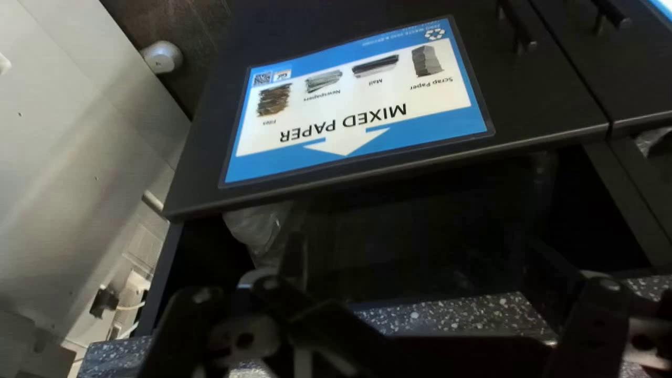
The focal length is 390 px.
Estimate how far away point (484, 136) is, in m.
0.365
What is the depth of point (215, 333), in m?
0.097
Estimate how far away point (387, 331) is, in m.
0.266
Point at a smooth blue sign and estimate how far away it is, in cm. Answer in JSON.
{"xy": [426, 129], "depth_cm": 39.0}
